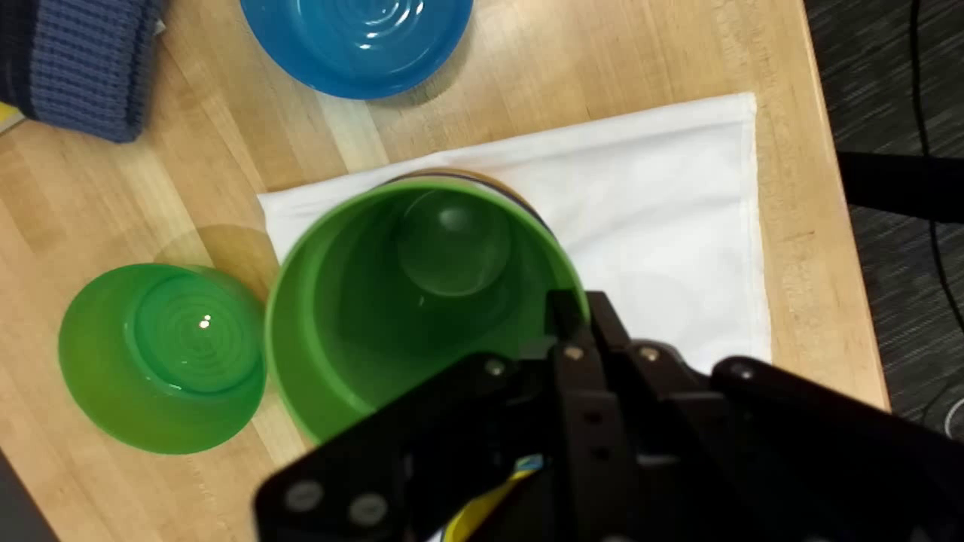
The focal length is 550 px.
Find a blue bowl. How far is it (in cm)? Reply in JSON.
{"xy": [359, 47], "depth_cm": 33.0}
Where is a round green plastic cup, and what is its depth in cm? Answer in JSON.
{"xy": [162, 356], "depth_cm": 37.2}
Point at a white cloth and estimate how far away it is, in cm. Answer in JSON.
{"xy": [637, 179], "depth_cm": 34.5}
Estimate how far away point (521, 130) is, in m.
0.338
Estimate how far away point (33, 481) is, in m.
0.401
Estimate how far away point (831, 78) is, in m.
1.276
